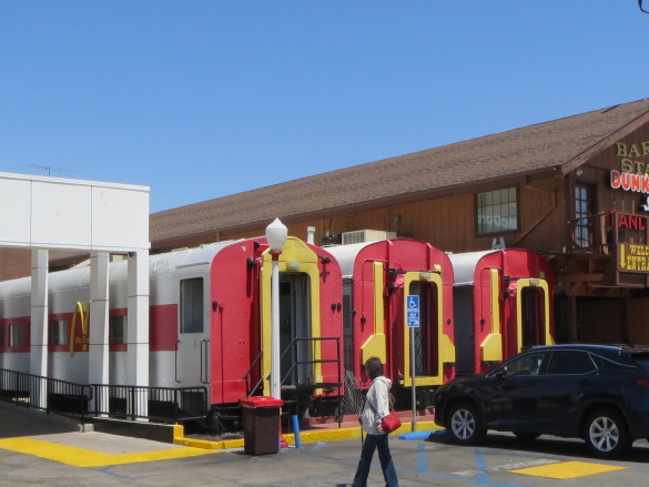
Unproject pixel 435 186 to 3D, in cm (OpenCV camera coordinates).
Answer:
(296, -151, 2513)

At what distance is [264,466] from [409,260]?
7959mm

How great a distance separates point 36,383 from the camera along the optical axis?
20516mm

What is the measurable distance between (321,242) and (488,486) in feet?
60.4

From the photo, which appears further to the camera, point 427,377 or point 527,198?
point 527,198

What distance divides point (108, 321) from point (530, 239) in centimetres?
1101

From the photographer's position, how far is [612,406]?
1377cm

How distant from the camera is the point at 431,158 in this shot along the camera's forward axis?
1206 inches

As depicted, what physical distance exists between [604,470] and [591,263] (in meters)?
10.6

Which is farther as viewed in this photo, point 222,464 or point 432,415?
point 432,415

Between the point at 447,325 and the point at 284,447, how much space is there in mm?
6343

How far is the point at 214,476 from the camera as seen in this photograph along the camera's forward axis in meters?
12.3

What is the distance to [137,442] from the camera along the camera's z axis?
16100 mm

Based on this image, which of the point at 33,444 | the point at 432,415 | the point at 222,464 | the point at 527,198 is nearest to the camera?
the point at 222,464

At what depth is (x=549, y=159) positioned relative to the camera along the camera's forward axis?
898 inches

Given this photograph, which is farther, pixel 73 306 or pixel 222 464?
pixel 73 306

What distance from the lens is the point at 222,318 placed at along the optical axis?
16724 millimetres

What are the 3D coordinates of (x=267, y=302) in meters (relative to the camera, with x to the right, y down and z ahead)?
(-1.02, 1.07, 17.21)

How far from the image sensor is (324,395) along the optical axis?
56.9ft

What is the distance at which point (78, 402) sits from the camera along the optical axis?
20.6 metres

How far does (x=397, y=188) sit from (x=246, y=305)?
35.5 ft

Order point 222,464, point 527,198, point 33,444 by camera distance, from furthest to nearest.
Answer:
point 527,198, point 33,444, point 222,464

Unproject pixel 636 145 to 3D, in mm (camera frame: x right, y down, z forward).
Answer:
(8577, -2688, 25688)
